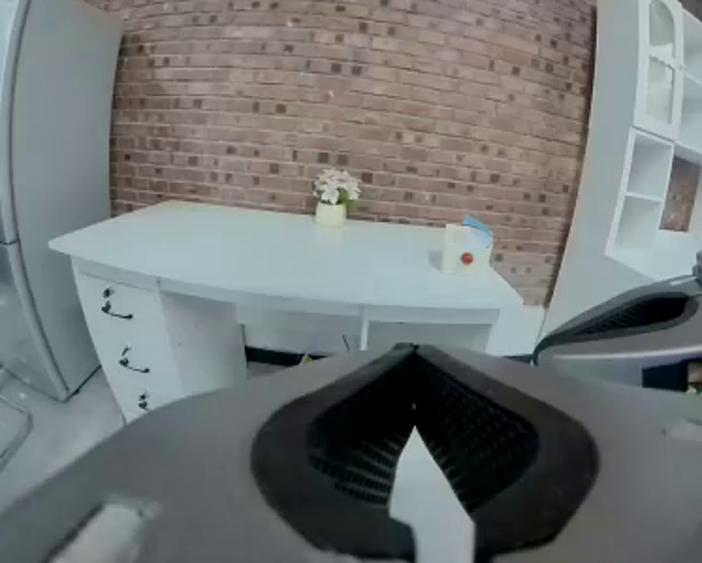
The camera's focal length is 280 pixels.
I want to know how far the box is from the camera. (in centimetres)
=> 63.7 cm
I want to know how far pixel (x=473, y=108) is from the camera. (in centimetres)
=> 88.2 cm
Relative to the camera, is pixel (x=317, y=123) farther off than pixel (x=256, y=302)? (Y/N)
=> Y
